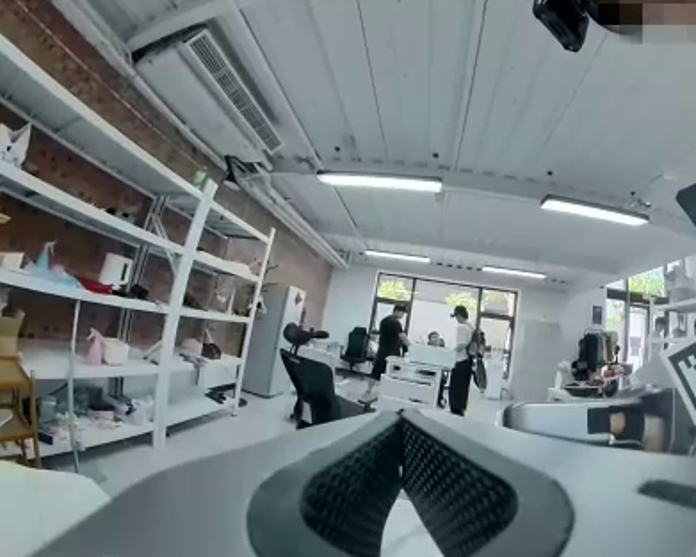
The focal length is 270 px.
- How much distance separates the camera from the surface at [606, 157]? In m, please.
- 1.57m
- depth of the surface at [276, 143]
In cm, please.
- 235cm
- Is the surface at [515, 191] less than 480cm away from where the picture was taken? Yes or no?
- yes
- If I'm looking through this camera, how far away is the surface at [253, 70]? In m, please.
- 1.77m
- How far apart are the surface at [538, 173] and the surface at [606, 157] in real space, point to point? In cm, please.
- 67cm
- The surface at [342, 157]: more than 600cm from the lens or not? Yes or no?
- no
